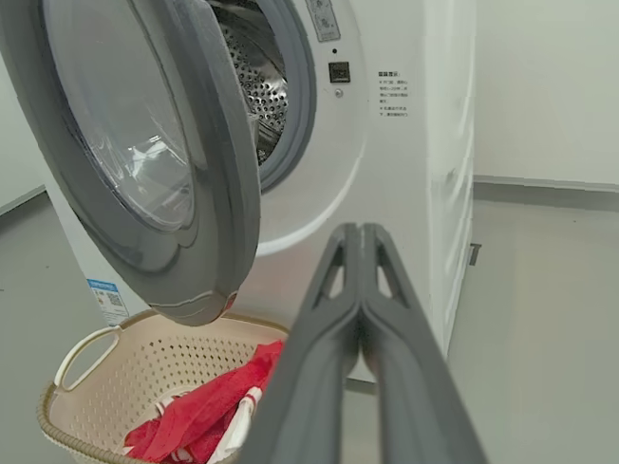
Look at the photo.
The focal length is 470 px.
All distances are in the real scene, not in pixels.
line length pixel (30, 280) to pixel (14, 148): 42.0cm
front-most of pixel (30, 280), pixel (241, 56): pixel (241, 56)
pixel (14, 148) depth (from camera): 126.4cm
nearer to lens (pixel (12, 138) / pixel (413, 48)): pixel (413, 48)
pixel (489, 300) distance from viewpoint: 79.6cm
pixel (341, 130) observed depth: 47.1cm
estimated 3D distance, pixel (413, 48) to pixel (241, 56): 19.3cm
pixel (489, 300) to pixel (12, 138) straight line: 122.5cm
